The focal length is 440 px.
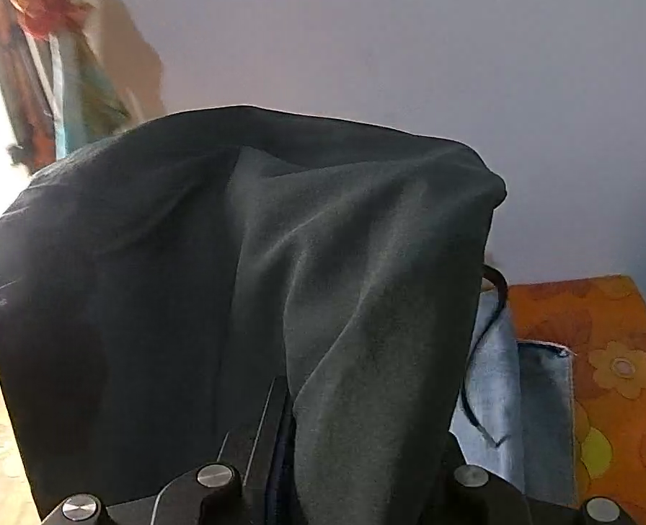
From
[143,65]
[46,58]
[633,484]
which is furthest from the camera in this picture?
[143,65]

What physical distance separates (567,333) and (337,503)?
35.4 cm

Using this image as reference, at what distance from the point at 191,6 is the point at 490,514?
1.274 ft

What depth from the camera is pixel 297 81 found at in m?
0.35

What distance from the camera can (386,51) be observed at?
32.3 cm

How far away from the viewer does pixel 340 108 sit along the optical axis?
1.171 feet

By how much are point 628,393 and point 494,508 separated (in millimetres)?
312

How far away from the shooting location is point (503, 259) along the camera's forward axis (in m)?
0.41

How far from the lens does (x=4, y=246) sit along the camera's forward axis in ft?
0.49

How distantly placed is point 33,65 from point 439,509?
40.2 cm

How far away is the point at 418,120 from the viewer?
0.35 meters

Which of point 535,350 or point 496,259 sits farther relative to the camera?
point 496,259

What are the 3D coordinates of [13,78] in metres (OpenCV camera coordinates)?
(-0.264, -0.160, 0.291)

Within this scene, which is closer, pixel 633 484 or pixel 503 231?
pixel 633 484

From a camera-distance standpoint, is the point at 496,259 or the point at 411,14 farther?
the point at 496,259

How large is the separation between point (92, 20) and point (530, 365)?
0.46m

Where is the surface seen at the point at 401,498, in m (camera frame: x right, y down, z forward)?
(0.014, 0.041, 0.070)

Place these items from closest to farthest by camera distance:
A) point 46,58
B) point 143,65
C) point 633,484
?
point 633,484
point 46,58
point 143,65

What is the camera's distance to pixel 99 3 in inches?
12.40

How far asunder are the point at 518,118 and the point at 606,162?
95mm

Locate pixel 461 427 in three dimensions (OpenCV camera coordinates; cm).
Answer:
(8.7, 10.2, 25.6)

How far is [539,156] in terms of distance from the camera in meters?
0.35

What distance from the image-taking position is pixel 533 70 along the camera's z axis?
30.7 centimetres
